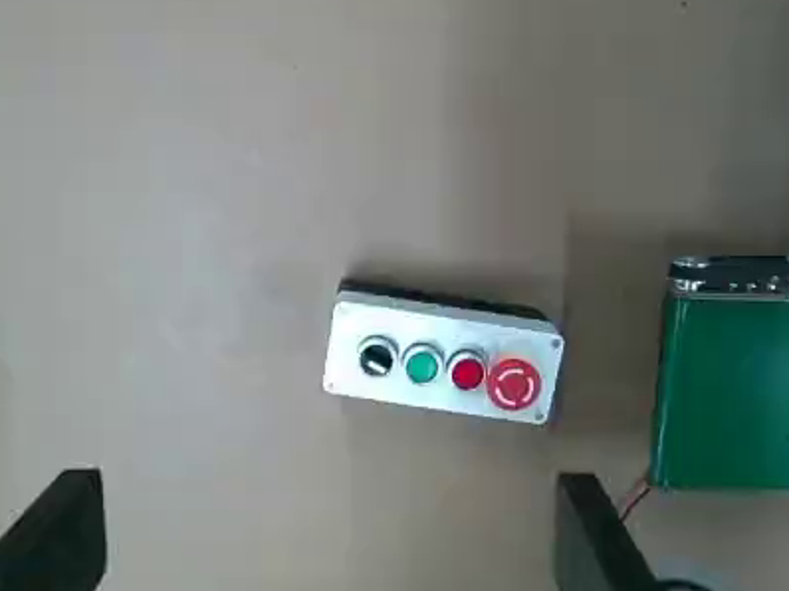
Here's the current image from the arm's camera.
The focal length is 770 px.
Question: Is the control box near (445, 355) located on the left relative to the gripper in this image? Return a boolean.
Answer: false

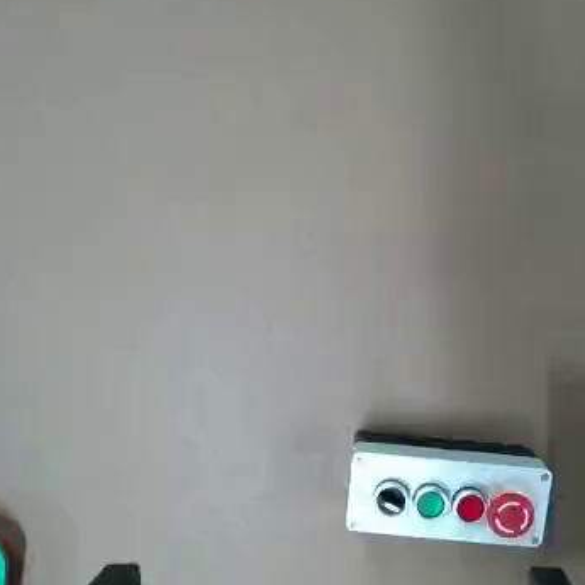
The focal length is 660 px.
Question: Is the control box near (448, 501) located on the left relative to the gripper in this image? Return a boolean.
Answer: false

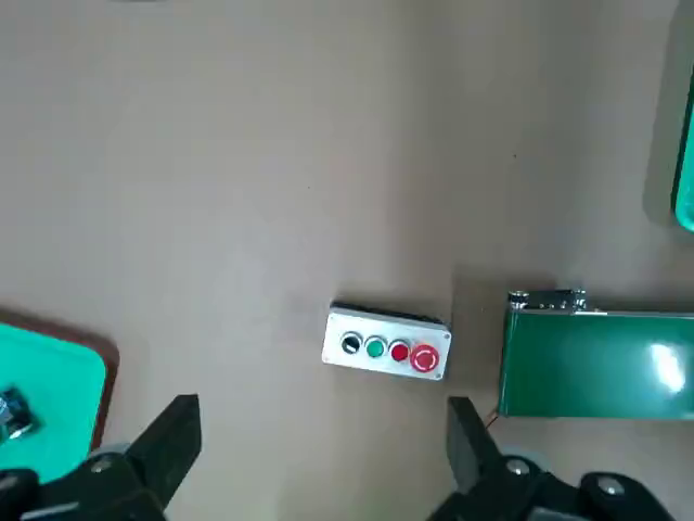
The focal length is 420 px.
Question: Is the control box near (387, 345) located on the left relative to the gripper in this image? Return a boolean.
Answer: false

